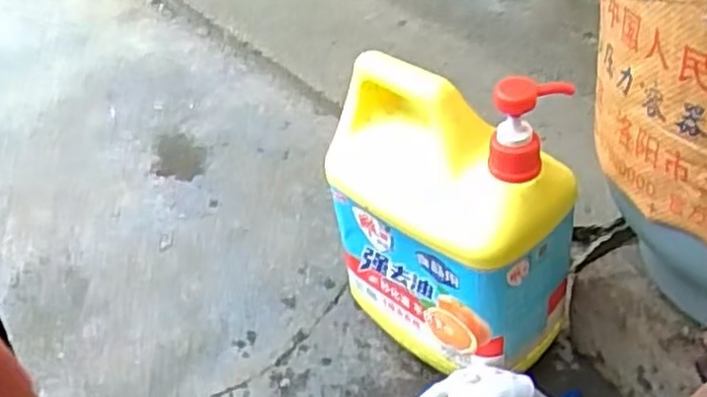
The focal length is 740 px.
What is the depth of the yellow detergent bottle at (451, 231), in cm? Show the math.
Endpoints: (445, 78), (445, 374)
Real size ≈ 24.9 cm
Size in pixels = 374 − 78 = 296 px
Distance from the camera = focal length × real size / size in pixels = 740 × 24.9 / 296 = 62.2 cm
